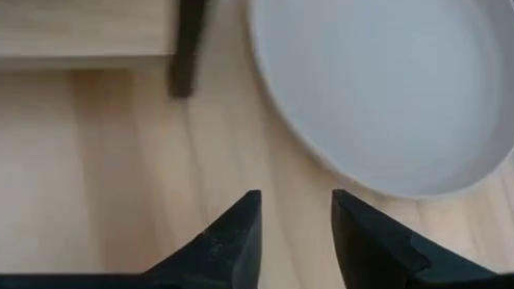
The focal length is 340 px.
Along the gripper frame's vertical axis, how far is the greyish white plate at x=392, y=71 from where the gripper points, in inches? Up 0.9 inches
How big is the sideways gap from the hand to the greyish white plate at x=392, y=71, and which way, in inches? Right 2.6 inches
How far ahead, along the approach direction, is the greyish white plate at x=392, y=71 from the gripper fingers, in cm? Roughly 12.1 centimetres
